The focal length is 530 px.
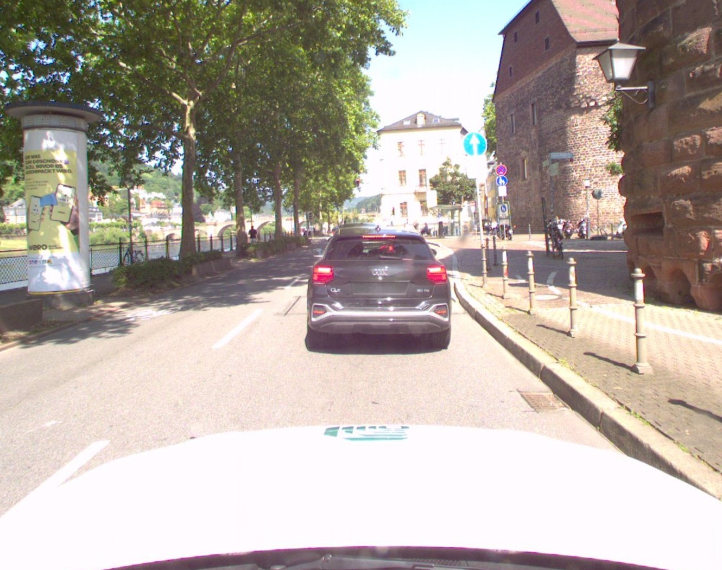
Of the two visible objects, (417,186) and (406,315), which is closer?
(406,315)

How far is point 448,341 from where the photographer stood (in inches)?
248

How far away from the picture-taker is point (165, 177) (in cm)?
3081

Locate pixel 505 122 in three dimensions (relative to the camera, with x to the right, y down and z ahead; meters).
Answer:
(14.69, -16.52, 52.44)

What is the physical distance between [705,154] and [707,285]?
66.3 inches

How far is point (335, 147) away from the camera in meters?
35.7

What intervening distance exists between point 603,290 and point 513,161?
147ft

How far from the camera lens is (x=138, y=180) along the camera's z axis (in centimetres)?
2395

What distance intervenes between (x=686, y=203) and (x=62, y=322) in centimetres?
1014

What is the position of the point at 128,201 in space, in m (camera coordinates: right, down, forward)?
(-9.39, -3.37, 20.90)

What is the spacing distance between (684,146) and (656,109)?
84 cm

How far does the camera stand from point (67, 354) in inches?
280

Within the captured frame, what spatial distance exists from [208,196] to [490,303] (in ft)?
119

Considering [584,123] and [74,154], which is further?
[584,123]

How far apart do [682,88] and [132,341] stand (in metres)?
8.42

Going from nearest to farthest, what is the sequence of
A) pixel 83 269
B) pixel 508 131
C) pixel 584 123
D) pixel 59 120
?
pixel 59 120
pixel 83 269
pixel 584 123
pixel 508 131

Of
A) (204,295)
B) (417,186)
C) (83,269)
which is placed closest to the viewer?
(83,269)

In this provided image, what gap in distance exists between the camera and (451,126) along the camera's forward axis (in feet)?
220

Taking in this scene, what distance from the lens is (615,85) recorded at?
7.40m

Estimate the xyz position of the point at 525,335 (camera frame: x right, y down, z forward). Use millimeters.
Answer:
(1961, 581, 6435)

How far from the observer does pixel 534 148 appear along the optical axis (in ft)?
151

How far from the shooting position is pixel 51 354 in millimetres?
7309

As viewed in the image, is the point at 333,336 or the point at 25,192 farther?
the point at 25,192
